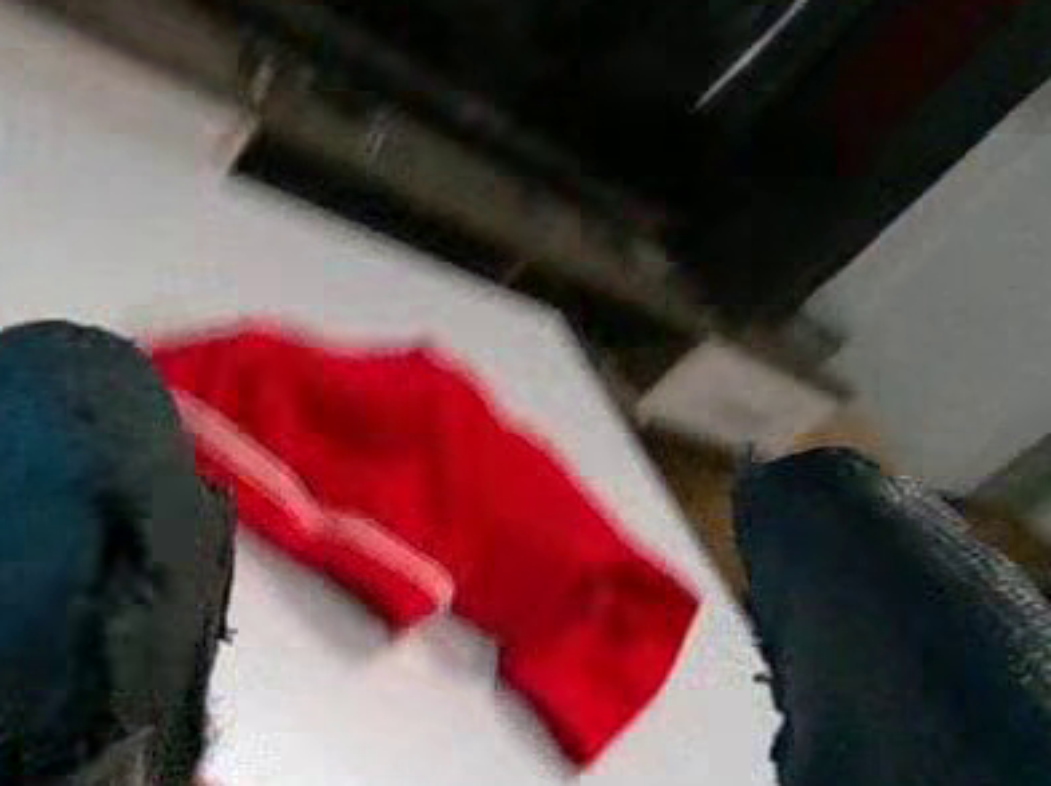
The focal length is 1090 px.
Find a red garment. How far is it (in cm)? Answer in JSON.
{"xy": [375, 463], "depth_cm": 64.8}
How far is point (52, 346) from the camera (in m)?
0.086
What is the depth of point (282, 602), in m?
0.558
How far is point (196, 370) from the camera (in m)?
0.640
